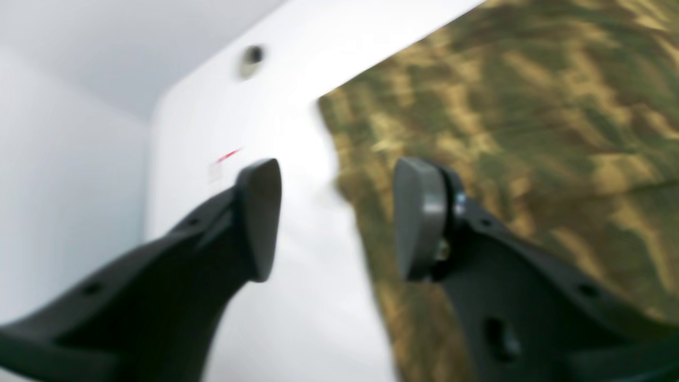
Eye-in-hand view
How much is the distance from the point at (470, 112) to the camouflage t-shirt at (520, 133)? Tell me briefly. roughly 4.7 cm
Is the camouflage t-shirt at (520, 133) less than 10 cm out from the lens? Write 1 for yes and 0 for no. 0
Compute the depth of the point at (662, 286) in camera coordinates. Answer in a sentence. It's 17.0 cm away.
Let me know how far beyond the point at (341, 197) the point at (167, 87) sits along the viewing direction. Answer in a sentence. The point at (167, 87) is farther by 29.2 cm.
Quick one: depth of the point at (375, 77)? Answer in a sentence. That's 32.1 cm.
